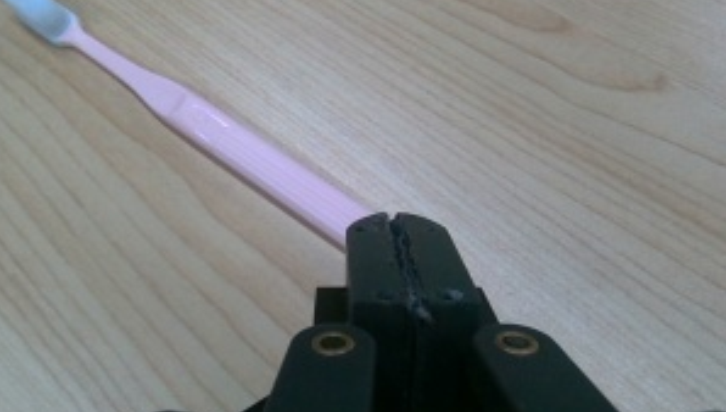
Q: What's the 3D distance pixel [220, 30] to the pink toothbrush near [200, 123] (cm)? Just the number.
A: 3.5
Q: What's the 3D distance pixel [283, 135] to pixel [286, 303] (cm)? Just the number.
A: 5.2
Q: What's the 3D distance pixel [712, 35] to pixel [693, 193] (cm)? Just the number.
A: 5.1
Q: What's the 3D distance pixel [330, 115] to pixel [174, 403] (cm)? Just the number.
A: 9.5
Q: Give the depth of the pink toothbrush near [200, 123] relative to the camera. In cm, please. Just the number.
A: 16.9
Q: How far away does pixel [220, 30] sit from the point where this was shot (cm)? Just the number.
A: 18.0
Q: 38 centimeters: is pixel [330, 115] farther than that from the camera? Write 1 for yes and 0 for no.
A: 0
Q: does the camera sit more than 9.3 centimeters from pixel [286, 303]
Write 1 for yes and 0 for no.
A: 1
